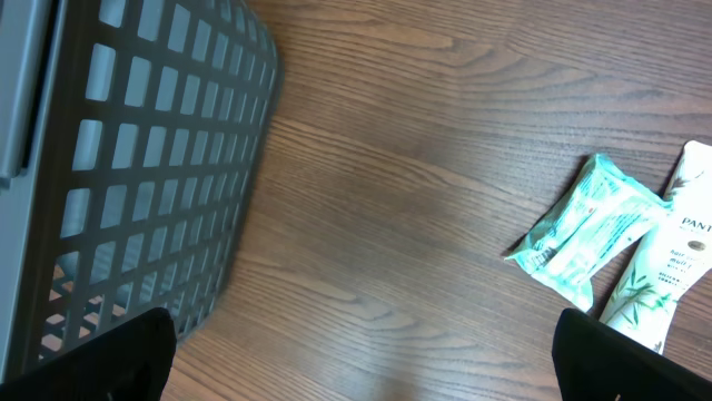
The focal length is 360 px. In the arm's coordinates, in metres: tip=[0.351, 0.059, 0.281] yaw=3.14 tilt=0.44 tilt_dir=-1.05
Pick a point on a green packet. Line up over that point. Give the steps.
Green packet: at (609, 209)
Spot straight below the gripper: (418, 213)
Gap right in the picture ≈ 0.163 m
Gap up in the picture ≈ 0.012 m
Picture right, in the arm's axes = (cos(yaw), sin(yaw)) = (cos(3.14), sin(3.14)) = (-1.000, 0.002)
Picture up, in the arm's axes = (-sin(yaw), cos(yaw)) = (-0.002, -1.000)
Move = gap right × picture right + gap up × picture up = 0.163 × (-1.000, 0.002) + 0.012 × (-0.002, -1.000) = (-0.163, -0.012) m
Target = tip + move = (0.351, 0.059) + (-0.163, -0.012) = (0.188, 0.047) m
Length of the move = √((-0.163)² + (-0.012)²) = 0.163 m
Lined up to begin with (within 0.02 m)? 0.163 ≥ 0.02, so no
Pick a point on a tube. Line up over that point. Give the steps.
Tube: at (671, 262)
Spot straight below the gripper: (418, 213)
Gap right in the picture ≈ 0.207 m
Gap up in the picture ≈ -0.029 m
Picture right, in the arm's axes = (cos(yaw), sin(yaw)) = (cos(3.14), sin(3.14)) = (-1.000, 0.002)
Picture up, in the arm's axes = (-sin(yaw), cos(yaw)) = (-0.002, -1.000)
Move = gap right × picture right + gap up × picture up = 0.207 × (-1.000, 0.002) + (-0.029) × (-0.002, -1.000) = (-0.207, 0.029) m
Target = tip + move = (0.351, 0.059) + (-0.207, 0.029) = (0.144, 0.088) m
Length of the move = √((-0.207)² + 0.029²) = 0.209 m
Lined up to begin with (within 0.02 m)? 0.209 ≥ 0.02, so no
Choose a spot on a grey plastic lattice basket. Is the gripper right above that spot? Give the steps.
Grey plastic lattice basket: at (159, 77)
Spot straight below the gripper: (418, 213)
Gap right in the picture ≈ -0.137 m
Gap up in the picture ≈ 0.095 m
Picture right, in the arm's axes = (cos(yaw), sin(yaw)) = (cos(3.14), sin(3.14)) = (-1.000, 0.002)
Picture up, in the arm's axes = (-sin(yaw), cos(yaw)) = (-0.002, -1.000)
Move = gap right × picture right + gap up × picture up = -0.137 × (-1.000, 0.002) + 0.095 × (-0.002, -1.000) = (0.137, -0.095) m
Target = tip + move = (0.351, 0.059) + (0.137, -0.095) = (0.488, -0.036) m
Length of the move = √(0.137² + (-0.095)²) = 0.167 m
Lined up (within 0.02 m)? 0.167 ≥ 0.02, so no
